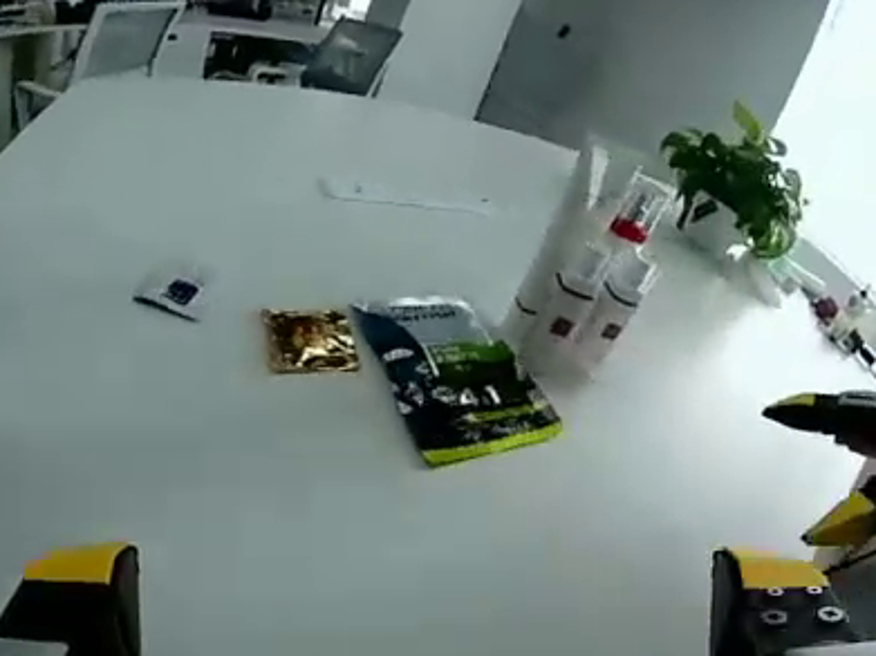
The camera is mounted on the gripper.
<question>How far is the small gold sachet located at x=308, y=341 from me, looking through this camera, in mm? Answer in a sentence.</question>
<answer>From the viewpoint of this photo, the small gold sachet located at x=308, y=341 is 324 mm away.</answer>
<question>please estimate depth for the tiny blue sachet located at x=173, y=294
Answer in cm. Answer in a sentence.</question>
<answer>From the lens, the tiny blue sachet located at x=173, y=294 is about 31.2 cm away.</answer>
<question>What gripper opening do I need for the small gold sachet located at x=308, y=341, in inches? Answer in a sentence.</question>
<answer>Measured across, the small gold sachet located at x=308, y=341 comes to 2.5 in.</answer>
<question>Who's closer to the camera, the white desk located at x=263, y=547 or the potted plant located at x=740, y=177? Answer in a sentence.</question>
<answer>Between the white desk located at x=263, y=547 and the potted plant located at x=740, y=177, the one more in the foreground is the white desk.</answer>
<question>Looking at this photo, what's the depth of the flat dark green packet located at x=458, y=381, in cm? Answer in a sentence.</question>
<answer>The range from the camera to the flat dark green packet located at x=458, y=381 is 33.6 cm.</answer>
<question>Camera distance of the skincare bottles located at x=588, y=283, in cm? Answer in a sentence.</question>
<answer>The skincare bottles located at x=588, y=283 appears at a camera distance of 32.4 cm.</answer>
